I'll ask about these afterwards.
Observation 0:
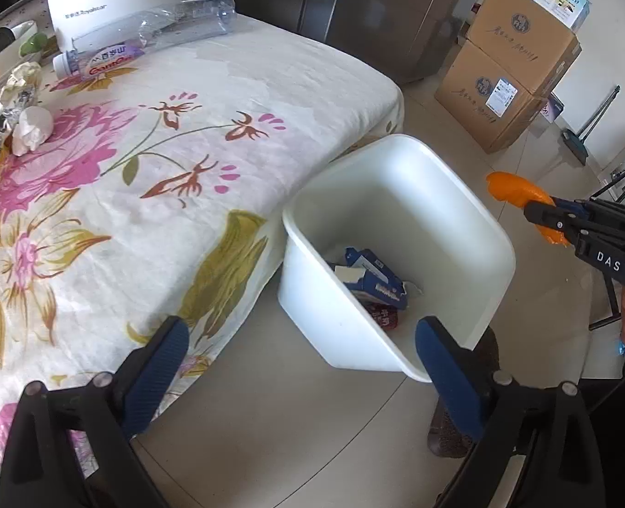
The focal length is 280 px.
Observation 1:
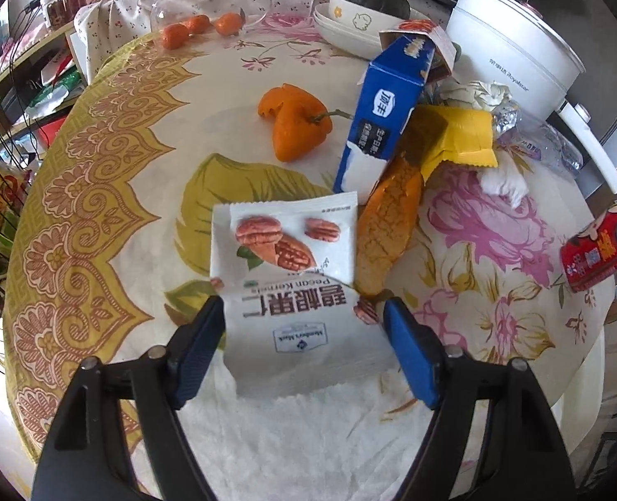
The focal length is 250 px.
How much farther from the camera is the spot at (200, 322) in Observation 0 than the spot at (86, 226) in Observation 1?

8.2 centimeters

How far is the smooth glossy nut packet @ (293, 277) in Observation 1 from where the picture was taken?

11.4 centimeters

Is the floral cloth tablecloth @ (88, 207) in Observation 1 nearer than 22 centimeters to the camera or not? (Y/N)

Y

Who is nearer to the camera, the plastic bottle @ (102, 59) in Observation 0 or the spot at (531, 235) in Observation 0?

the plastic bottle @ (102, 59) in Observation 0

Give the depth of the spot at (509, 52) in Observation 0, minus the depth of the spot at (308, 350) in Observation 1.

46.6 centimeters

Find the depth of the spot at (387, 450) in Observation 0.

40.0 centimeters

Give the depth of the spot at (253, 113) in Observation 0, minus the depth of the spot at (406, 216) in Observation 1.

7.2 centimeters

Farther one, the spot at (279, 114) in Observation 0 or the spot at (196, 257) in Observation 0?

the spot at (279, 114) in Observation 0

